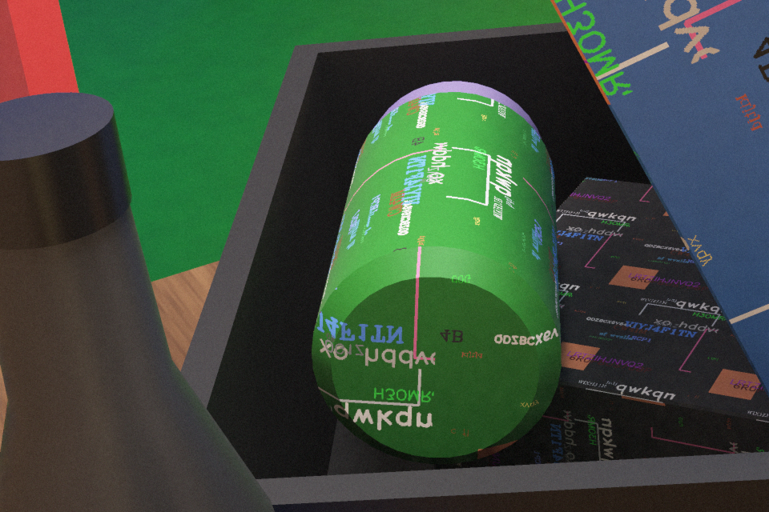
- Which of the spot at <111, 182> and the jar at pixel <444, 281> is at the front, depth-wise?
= spot at <111, 182>
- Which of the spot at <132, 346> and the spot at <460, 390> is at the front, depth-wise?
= spot at <132, 346>
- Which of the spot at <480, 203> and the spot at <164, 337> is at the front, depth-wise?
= spot at <164, 337>
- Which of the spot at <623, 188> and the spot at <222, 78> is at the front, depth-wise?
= spot at <623, 188>
